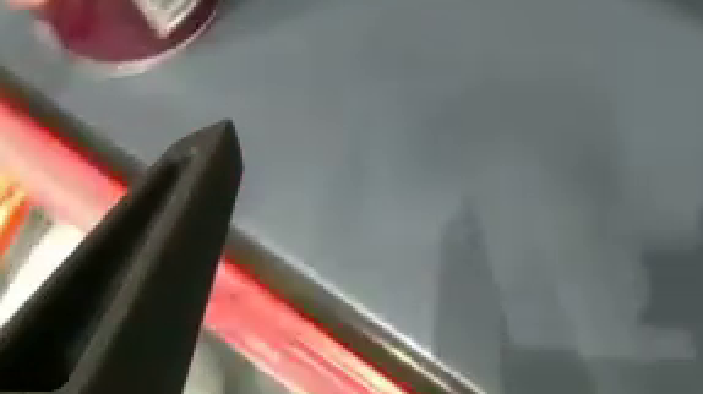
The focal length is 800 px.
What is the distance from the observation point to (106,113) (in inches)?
11.39

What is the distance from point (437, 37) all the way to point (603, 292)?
4.16 inches

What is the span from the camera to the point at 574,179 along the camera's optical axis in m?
0.249

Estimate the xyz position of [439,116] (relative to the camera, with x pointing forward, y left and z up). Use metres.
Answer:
(0.266, -0.030, 0.027)

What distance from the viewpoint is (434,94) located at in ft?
0.885

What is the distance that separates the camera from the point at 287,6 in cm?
29.4

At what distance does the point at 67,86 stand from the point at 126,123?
2.8 cm

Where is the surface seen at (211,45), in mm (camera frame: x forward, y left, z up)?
(294, 48, 54)

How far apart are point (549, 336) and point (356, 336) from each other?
58 millimetres

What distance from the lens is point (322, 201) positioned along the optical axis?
0.264 metres

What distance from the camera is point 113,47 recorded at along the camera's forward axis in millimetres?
282

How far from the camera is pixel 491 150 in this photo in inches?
10.17

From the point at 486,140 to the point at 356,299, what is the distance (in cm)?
6.6

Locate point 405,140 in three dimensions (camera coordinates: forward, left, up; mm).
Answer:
(266, -18, 19)

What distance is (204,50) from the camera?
29.4 centimetres

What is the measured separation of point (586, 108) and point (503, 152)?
0.104 ft

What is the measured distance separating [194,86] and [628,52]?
149 millimetres

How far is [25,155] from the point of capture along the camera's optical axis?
292mm
